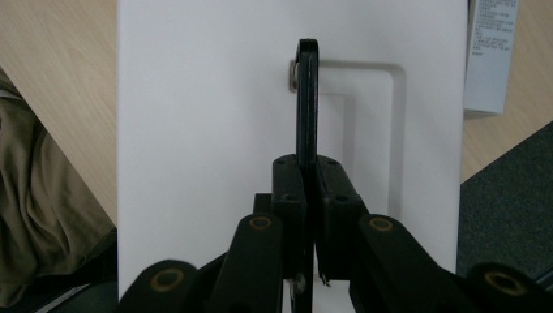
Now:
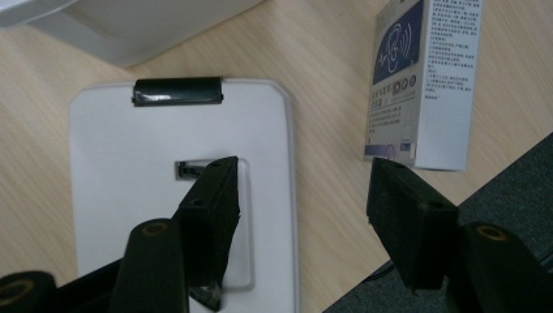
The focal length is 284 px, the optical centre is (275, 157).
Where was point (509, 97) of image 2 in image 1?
[537, 73]
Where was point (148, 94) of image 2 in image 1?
hidden
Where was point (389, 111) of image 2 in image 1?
hidden
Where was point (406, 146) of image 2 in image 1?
hidden
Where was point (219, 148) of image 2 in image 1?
hidden
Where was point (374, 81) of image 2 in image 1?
hidden
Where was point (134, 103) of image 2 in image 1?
hidden
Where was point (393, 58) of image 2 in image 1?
hidden
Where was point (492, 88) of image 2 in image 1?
[522, 64]
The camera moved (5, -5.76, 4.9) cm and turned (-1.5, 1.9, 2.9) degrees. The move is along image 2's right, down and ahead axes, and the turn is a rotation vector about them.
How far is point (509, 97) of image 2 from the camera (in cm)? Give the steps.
Same point in image 1: (537, 73)
Lens distortion: small
Corrected for the turn = (537, 73) rotated by (1.5, -1.9, -2.9) degrees = (518, 55)
Shift in y = 55 - 97 = -42 px
Pixels from centre = 55 - 157 = -102 px
Depth = (focal length × move down - pixels from centre × move ahead) / shift = (284 × (-5.76) - (-102) × 4.9) / (-42) = (-1635.84 - (-499.8)) / (-42) = -1136.04 / (-42) = 27.0 cm
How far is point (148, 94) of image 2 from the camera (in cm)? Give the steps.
Same point in image 1: hidden, so can't triangulate
Depth by eye ≈ 21.8 cm
